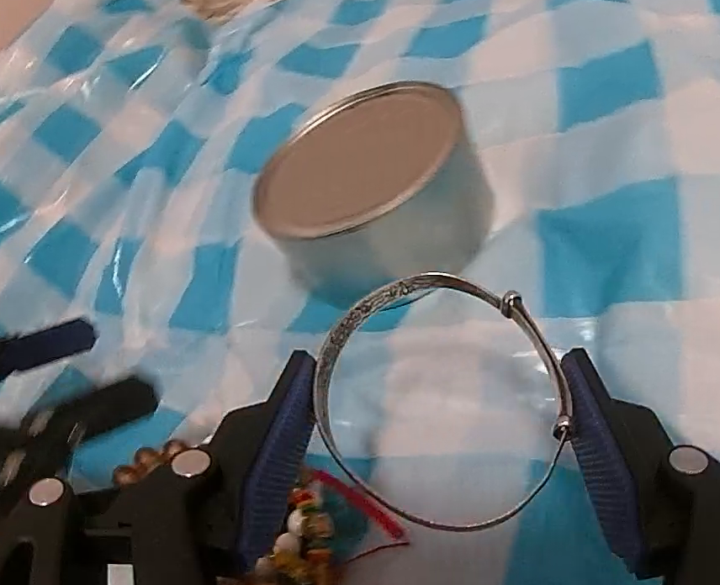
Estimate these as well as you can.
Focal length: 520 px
[request] Is the spot at pixel x=616, y=185 in front of the spot at pixel x=50, y=40, as seen from the camera?
A. No
B. Yes
[reply] B
[request] Say the depth of the spot at pixel x=497, y=73.
A. 407 mm
B. 286 mm
[reply] B
[request] Is the spot at pixel x=362, y=376 further away from the camera than the spot at pixel x=481, y=35?
A. No
B. Yes
[reply] A
